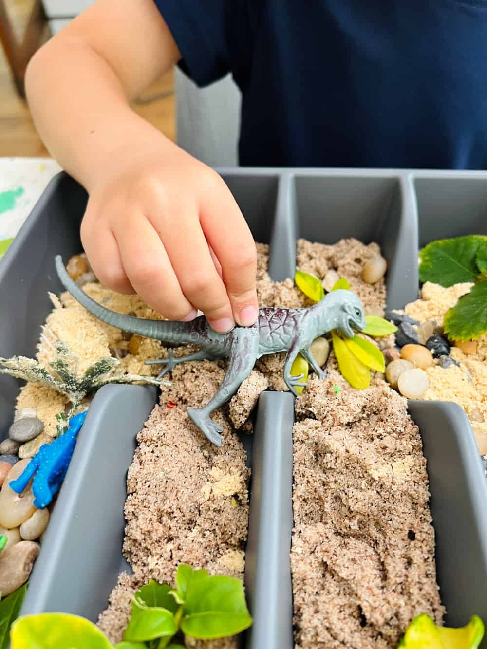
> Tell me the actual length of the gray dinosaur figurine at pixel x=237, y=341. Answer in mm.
129 mm
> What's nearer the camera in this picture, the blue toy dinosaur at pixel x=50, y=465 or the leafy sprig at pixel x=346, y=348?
The blue toy dinosaur
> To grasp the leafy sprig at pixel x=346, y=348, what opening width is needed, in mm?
48 mm
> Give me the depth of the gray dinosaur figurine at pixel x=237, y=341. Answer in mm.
269 mm
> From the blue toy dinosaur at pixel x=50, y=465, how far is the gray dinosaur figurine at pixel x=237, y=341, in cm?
8.9 cm
